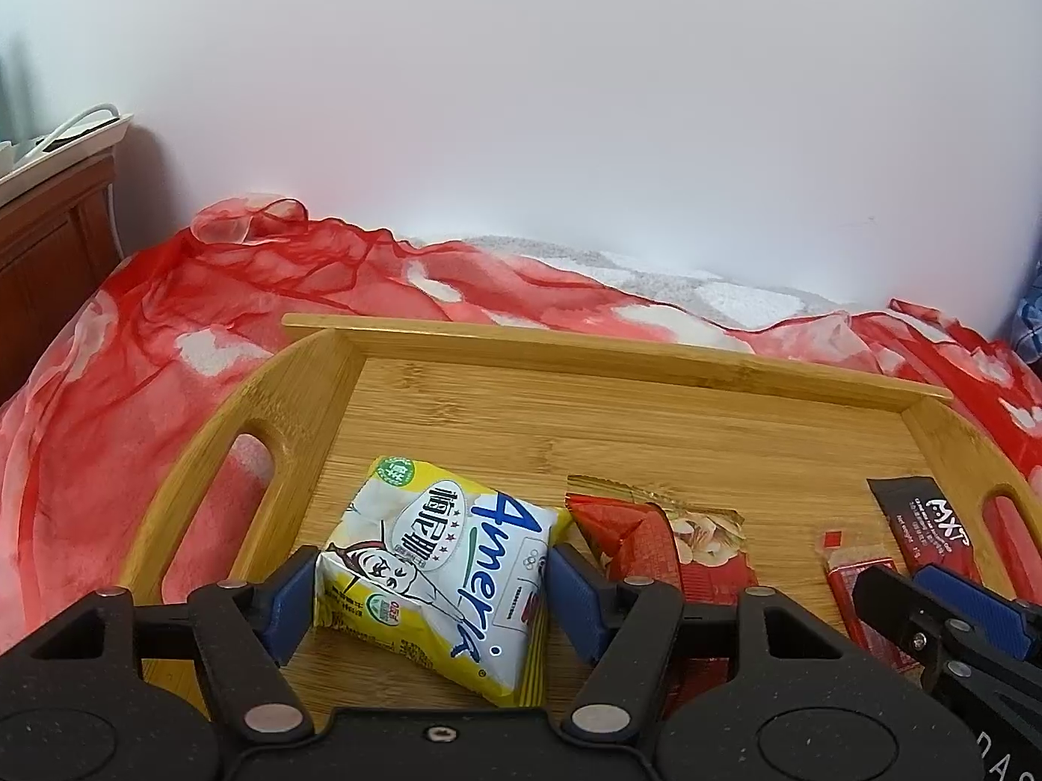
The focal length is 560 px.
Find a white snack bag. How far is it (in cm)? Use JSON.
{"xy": [445, 572], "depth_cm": 15.0}
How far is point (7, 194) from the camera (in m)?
0.282
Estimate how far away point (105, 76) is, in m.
0.392
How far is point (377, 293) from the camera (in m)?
0.335
